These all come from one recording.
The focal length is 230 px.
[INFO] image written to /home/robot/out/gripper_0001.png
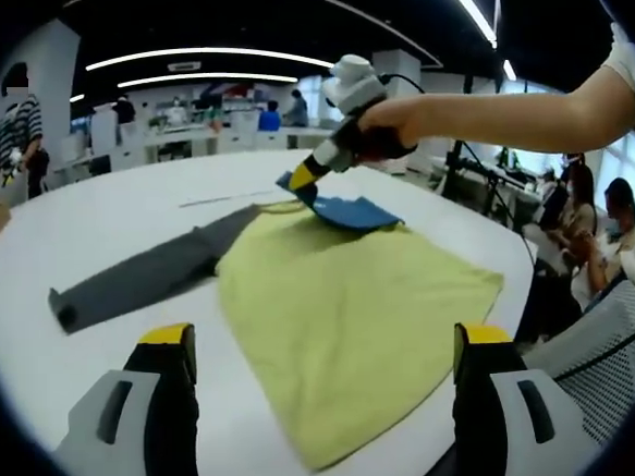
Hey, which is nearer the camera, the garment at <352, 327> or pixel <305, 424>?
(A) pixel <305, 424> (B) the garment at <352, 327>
A
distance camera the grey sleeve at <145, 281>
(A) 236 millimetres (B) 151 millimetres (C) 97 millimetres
A
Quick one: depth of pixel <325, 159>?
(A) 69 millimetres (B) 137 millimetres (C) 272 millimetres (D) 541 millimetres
C
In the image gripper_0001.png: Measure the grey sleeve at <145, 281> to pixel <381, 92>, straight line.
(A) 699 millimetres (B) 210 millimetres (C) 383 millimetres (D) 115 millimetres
C
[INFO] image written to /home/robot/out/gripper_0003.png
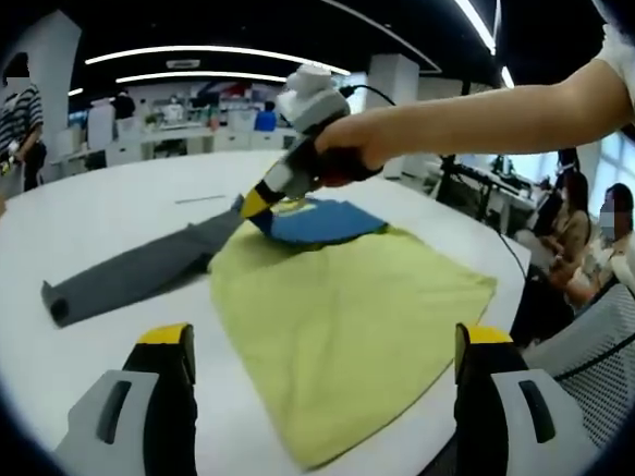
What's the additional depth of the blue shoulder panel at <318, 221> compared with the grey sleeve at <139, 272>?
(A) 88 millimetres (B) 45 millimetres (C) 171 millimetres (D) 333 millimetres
C
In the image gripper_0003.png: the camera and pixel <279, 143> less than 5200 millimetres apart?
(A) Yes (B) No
A
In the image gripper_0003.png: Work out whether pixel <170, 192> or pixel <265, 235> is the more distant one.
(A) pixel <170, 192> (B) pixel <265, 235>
A
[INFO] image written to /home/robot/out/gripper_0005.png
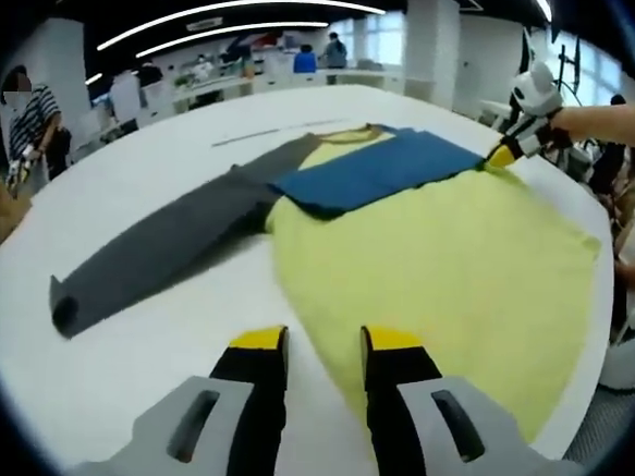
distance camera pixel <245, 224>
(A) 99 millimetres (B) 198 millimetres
B
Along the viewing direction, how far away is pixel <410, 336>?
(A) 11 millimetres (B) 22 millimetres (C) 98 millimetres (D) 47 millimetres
C
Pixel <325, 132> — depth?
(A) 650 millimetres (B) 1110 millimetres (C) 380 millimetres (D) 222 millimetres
C
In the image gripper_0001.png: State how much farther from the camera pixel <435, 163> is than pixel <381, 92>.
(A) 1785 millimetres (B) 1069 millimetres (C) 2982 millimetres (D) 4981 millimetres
A
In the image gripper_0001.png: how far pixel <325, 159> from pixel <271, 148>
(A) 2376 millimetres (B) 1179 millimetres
A
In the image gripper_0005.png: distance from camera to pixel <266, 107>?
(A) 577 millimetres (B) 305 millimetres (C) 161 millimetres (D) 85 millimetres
A
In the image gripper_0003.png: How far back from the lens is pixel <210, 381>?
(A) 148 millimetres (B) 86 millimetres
A
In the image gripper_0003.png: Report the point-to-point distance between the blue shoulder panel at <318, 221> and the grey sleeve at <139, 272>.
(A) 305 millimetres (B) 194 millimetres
A
